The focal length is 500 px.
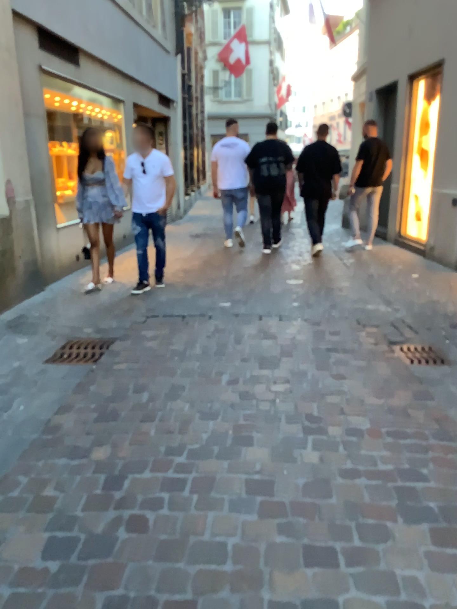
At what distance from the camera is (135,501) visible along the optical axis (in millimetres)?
1883

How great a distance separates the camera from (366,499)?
6.15 feet

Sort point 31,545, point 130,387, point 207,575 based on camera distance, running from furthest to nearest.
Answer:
point 130,387 → point 31,545 → point 207,575

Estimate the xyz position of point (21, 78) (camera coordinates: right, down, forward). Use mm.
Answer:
(-1879, -2000, 4551)

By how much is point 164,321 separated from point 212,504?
2384 millimetres

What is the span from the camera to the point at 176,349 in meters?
3.49

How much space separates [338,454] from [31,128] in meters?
4.20

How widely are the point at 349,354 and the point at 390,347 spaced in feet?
1.14

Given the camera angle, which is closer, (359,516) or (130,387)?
(359,516)

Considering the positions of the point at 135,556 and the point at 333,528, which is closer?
the point at 135,556

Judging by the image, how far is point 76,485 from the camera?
6.59ft

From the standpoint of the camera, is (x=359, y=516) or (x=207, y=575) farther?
(x=359, y=516)

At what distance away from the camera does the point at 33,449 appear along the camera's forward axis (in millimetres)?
2314

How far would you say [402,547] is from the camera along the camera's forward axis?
64.6 inches

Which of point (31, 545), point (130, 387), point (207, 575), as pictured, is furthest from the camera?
point (130, 387)

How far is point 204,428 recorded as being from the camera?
2.41m

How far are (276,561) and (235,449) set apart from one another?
0.66 metres

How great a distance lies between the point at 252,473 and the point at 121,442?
654 mm

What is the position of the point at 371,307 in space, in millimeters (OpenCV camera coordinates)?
(1300, 82, 4512)

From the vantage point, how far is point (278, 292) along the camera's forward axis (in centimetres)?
495

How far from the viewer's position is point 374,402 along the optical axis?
8.79 ft

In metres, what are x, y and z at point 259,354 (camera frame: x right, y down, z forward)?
(0.21, 0.38, 3.36)

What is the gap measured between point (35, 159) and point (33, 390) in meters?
2.77
